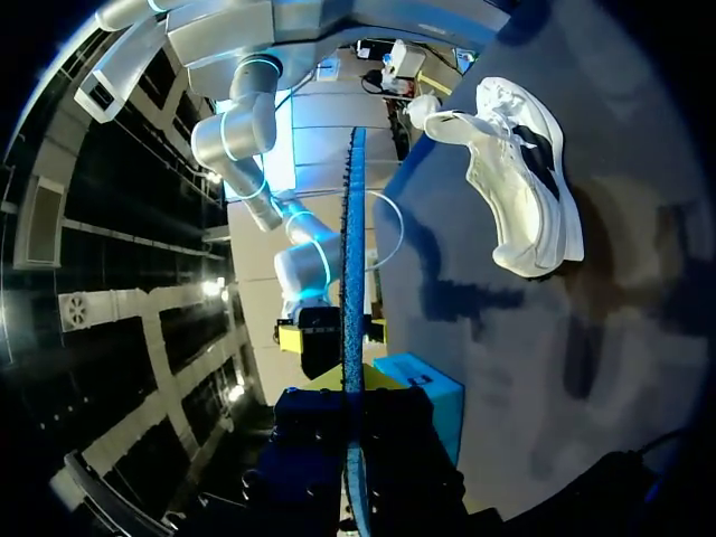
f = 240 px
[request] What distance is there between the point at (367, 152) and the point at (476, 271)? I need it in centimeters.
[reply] They're about 231.3 cm apart.
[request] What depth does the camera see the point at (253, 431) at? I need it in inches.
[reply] It's 233.8 in away.
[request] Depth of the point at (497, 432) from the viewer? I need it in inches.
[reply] The depth is 12.8 in.
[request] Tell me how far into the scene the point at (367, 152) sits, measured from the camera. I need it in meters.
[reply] 2.324 m.
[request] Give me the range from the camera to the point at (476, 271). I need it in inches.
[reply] 16.5 in or so.
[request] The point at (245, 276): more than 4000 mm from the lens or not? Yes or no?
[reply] no
